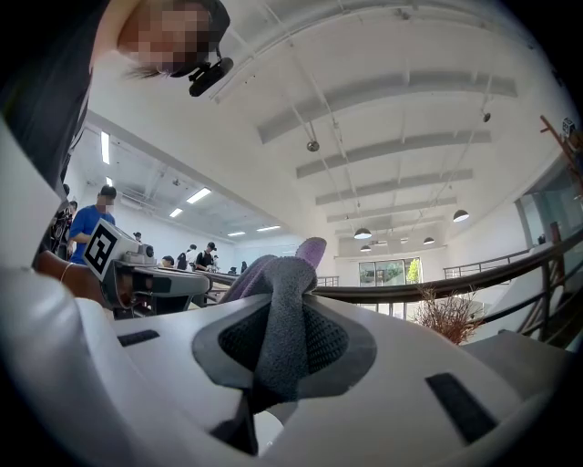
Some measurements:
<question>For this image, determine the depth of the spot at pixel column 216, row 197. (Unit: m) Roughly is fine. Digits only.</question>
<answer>5.08</answer>
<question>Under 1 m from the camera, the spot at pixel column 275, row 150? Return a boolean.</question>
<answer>false</answer>
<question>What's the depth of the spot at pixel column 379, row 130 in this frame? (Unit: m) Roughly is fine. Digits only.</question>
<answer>2.27</answer>
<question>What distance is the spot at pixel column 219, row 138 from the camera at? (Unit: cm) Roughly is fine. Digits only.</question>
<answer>180</answer>
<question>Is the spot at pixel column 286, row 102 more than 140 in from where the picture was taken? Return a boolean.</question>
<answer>false</answer>
